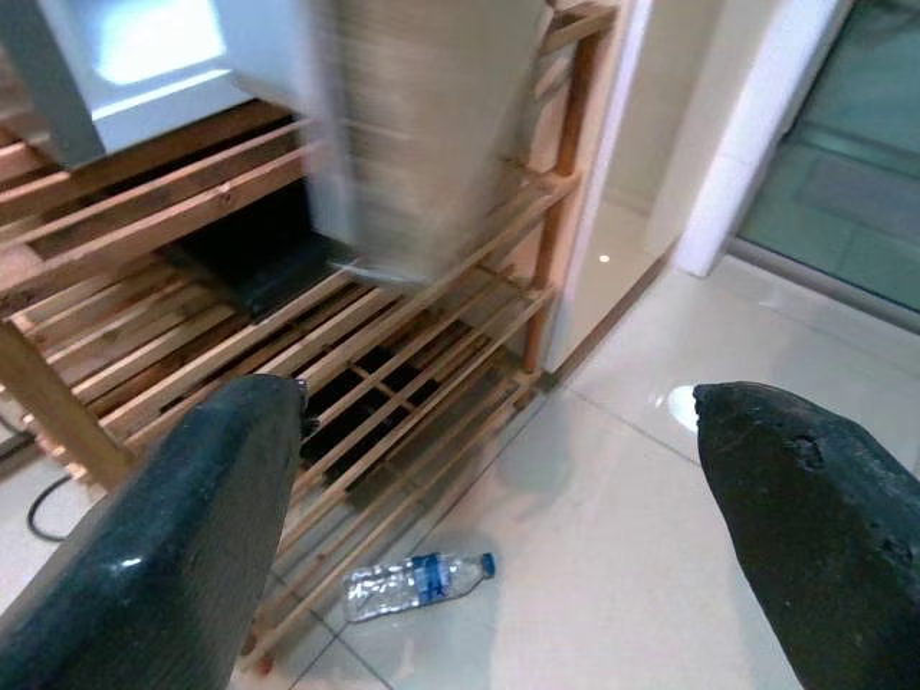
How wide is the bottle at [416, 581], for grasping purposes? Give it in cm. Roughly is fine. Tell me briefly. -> The bottle at [416, 581] is roughly 6 cm across.
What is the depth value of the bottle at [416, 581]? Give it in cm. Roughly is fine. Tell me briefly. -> In camera coordinates, the bottle at [416, 581] has a depth of 77 cm.
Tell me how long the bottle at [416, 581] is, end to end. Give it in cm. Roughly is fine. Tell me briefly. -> The true length of the bottle at [416, 581], not its pixel size, is 21 cm.
